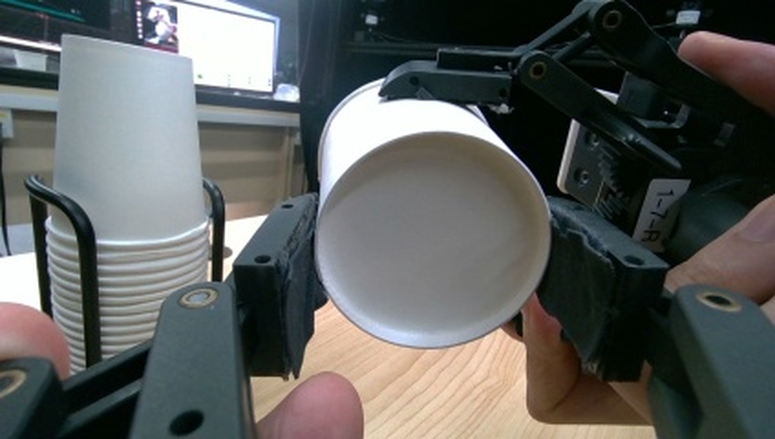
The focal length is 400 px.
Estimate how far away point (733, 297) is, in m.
0.064
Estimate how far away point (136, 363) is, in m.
0.066
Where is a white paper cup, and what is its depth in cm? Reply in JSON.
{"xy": [432, 235], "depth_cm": 9.4}
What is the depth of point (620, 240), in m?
0.080
